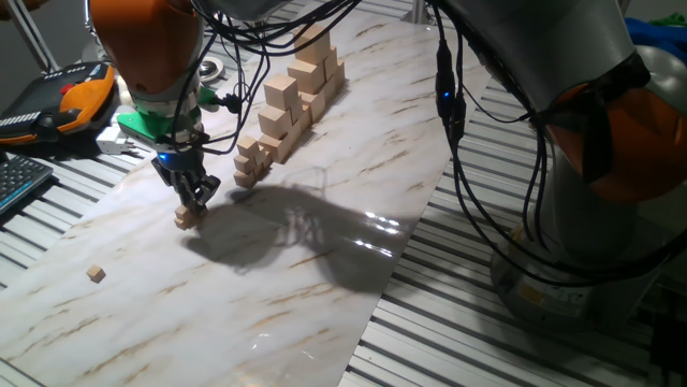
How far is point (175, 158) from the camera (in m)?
0.806
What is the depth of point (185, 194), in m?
0.939
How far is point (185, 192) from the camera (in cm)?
93.8
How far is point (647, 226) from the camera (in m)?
0.671
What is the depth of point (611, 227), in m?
0.648
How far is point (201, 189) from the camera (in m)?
0.908
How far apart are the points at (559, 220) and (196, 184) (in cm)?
60.2
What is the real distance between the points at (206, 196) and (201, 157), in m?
0.072
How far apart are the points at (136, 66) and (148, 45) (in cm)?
4.1
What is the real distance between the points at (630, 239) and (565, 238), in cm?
8.2
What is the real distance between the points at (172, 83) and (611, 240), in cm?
62.9
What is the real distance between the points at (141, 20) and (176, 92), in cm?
12.4
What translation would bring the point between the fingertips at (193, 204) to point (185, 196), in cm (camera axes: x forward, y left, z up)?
-0.3, 1.5, 1.6
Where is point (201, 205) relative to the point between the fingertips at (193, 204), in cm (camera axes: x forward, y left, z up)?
-2.9, -2.3, -0.1
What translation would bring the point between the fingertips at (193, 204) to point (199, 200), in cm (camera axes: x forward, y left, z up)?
-3.9, -2.2, 0.9
